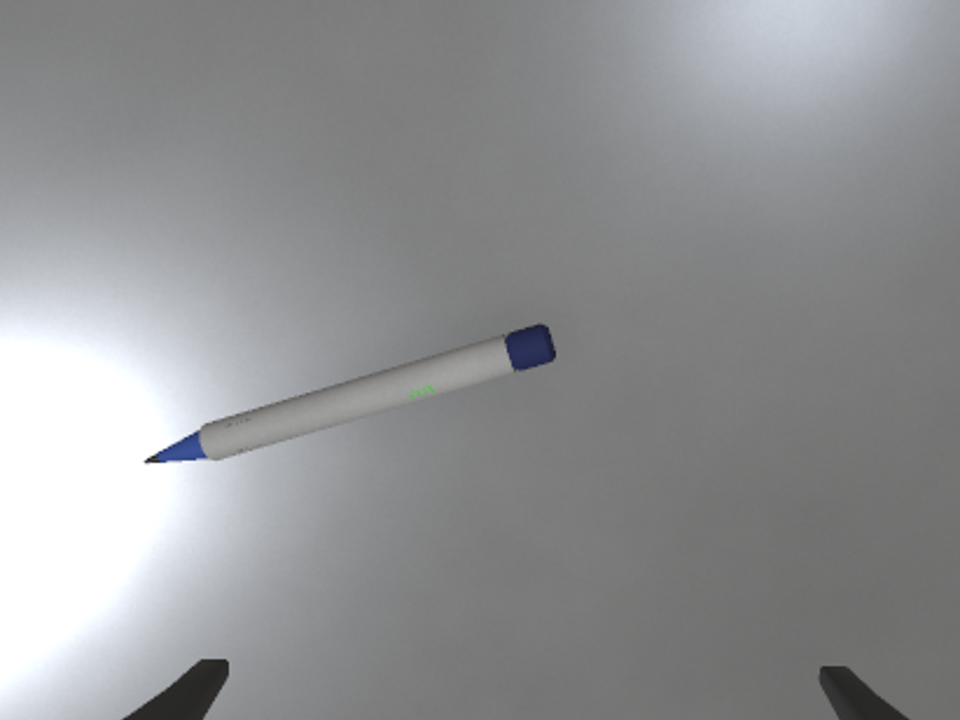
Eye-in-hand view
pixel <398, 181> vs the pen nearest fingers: The pen.
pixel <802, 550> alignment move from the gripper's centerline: Right: 0.06m, then up: 0.01m.
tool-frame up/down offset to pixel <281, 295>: Up: 0.06m.
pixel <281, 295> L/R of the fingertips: Left.
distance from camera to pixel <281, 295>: 0.15m.
